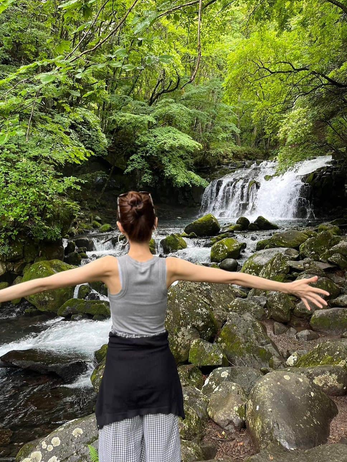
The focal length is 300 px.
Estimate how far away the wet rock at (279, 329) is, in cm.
647.3
